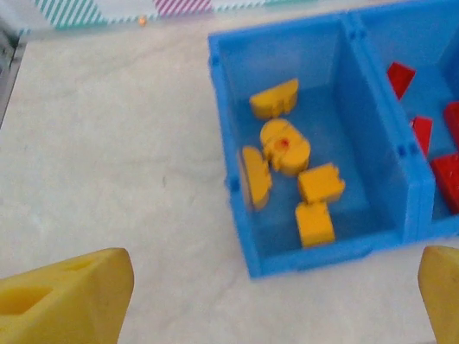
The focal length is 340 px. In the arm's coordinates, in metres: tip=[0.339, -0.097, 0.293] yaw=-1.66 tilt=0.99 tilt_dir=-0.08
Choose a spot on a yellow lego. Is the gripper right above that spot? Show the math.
Yellow lego: pixel (273, 102)
Going straight down, the gripper lands at: (278, 319)
Error right in the image ≈ 0.000 m
Error up in the image ≈ 0.228 m
Image right, in the arm's axes = (cos(yaw), sin(yaw)) = (cos(-1.66), sin(-1.66)) = (-0.089, -0.996)
Image up, in the arm's axes = (-sin(yaw), cos(yaw)) = (0.996, -0.089)
Move = error right * image right + error up * image up = 0.000 * (-0.089, -0.996) + 0.228 * (0.996, -0.089) = (0.227, -0.020) m
Target = tip + move = (0.339, -0.097) + (0.227, -0.020) = (0.566, -0.117) m
Distance to move = sqrt(0.227^2 + (-0.020)^2) = 0.228 m
Lined up (within 0.02 m)? 0.228 >= 0.02, so no
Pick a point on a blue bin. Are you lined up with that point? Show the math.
Blue bin: pixel (341, 112)
Going straight down, the gripper lands at: (278, 319)
Error right in the image ≈ 0.081 m
Error up in the image ≈ 0.223 m
Image right, in the arm's axes = (cos(yaw), sin(yaw)) = (cos(-1.66), sin(-1.66)) = (-0.089, -0.996)
Image up, in the arm's axes = (-sin(yaw), cos(yaw)) = (0.996, -0.089)
Move = error right * image right + error up * image up = 0.081 * (-0.089, -0.996) + 0.223 * (0.996, -0.089) = (0.215, -0.101) m
Target = tip + move = (0.339, -0.097) + (0.215, -0.101) = (0.554, -0.198) m
Distance to move = sqrt(0.215^2 + (-0.101)^2) = 0.238 m
Lined up (within 0.02 m)? 0.238 >= 0.02, so no
